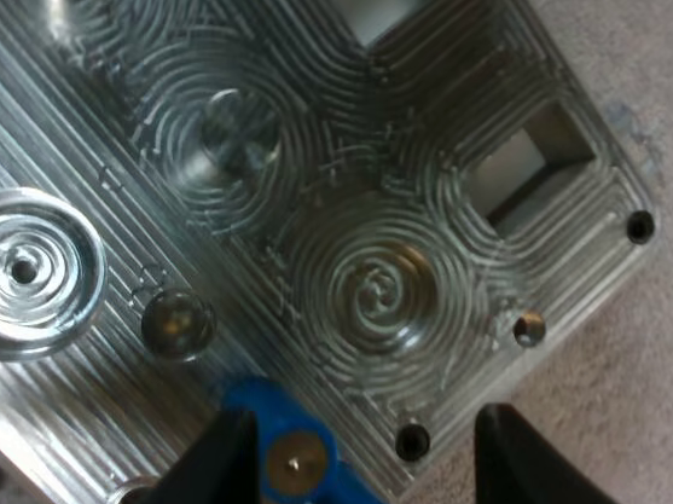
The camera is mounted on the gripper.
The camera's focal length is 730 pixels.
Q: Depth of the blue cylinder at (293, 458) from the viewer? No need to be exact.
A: Somewhere near 15 centimetres.
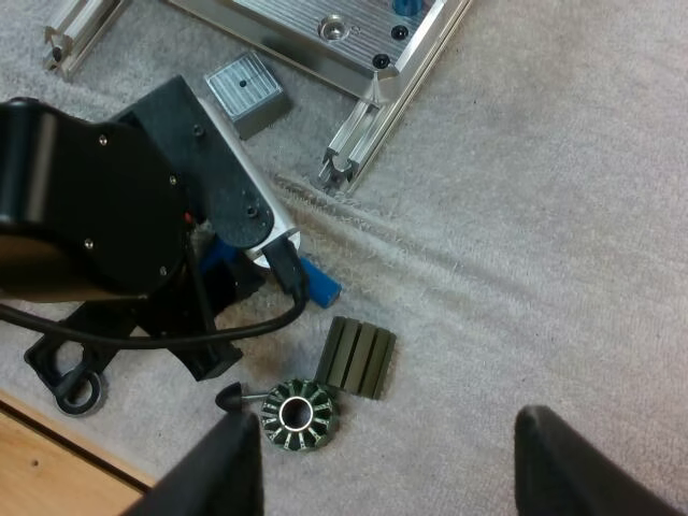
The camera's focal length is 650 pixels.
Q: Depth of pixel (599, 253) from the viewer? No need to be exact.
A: Somewhere near 41 centimetres.
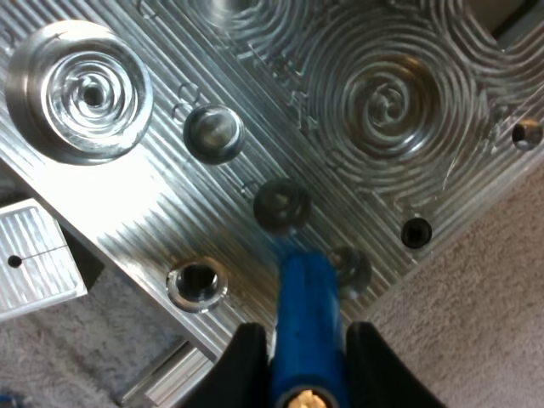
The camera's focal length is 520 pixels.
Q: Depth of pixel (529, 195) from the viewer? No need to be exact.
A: Somewhere near 24 centimetres.
